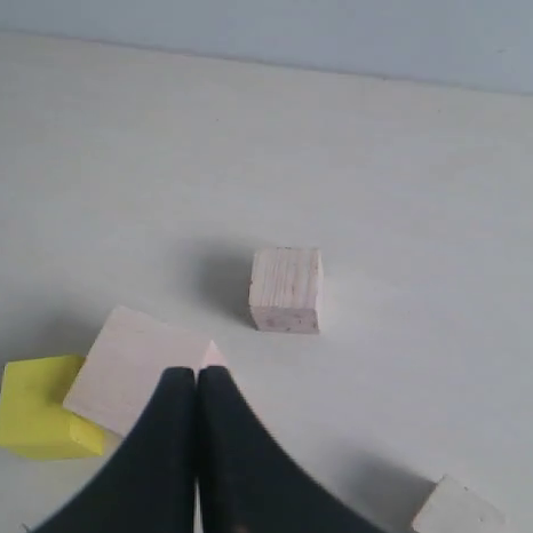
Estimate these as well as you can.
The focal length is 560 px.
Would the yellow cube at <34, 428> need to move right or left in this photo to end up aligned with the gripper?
right

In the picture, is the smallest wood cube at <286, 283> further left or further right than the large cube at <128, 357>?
right

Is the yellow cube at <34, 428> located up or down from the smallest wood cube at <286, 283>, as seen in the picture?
down

